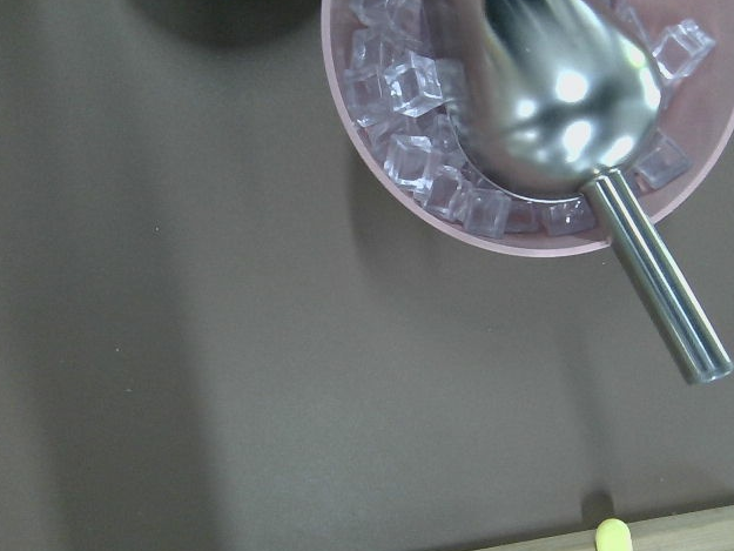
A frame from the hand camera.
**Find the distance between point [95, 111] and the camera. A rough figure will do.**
32 cm.

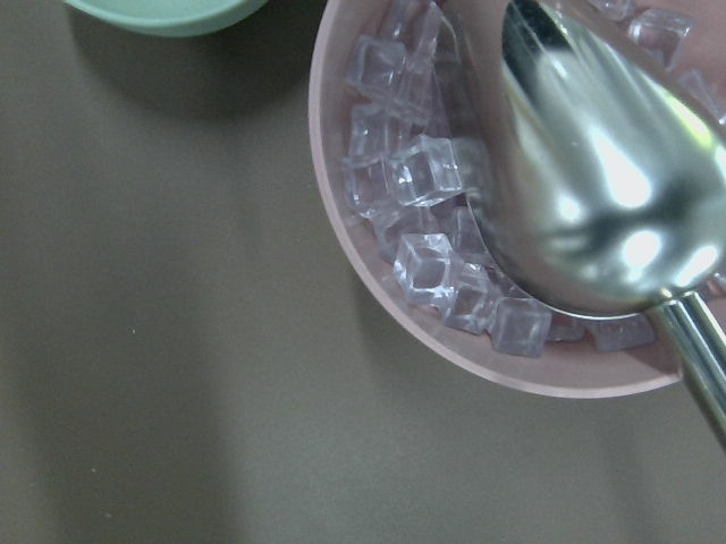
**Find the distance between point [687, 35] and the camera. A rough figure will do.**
23 cm.

